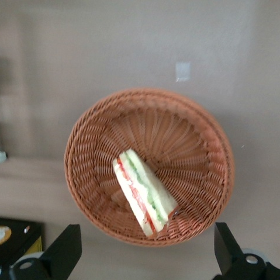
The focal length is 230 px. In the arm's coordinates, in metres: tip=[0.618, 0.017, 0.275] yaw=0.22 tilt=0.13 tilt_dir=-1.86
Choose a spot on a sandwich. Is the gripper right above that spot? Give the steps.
Sandwich: pixel (143, 196)
Spot straight below the gripper: (164, 132)
Gap right in the picture ≈ -0.031 m
Gap up in the picture ≈ -0.087 m
Picture right, in the arm's axes = (cos(yaw), sin(yaw)) = (cos(0.22), sin(0.22)) = (0.976, 0.218)
Picture up, in the arm's axes = (-sin(yaw), cos(yaw)) = (-0.218, 0.976)
Move = gap right * picture right + gap up * picture up = -0.031 * (0.976, 0.218) + (-0.087) * (-0.218, 0.976) = (-0.011, -0.092) m
Target = tip + move = (0.618, 0.017) + (-0.011, -0.092) = (0.607, -0.075) m
Length of the move = sqrt((-0.011)^2 + (-0.092)^2) = 0.093 m
Lined up (within 0.02 m)? 0.093 >= 0.02, so no
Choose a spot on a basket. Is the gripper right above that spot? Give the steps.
Basket: pixel (90, 140)
Spot straight below the gripper: (164, 132)
Gap right in the picture ≈ -0.136 m
Gap up in the picture ≈ -0.014 m
Picture right, in the arm's axes = (cos(yaw), sin(yaw)) = (cos(0.22), sin(0.22)) = (0.976, 0.218)
Picture up, in the arm's axes = (-sin(yaw), cos(yaw)) = (-0.218, 0.976)
Move = gap right * picture right + gap up * picture up = -0.136 * (0.976, 0.218) + (-0.014) * (-0.218, 0.976) = (-0.130, -0.043) m
Target = tip + move = (0.618, 0.017) + (-0.130, -0.043) = (0.488, -0.026) m
Length of the move = sqrt((-0.130)^2 + (-0.043)^2) = 0.137 m
Lined up (within 0.02 m)? 0.137 >= 0.02, so no
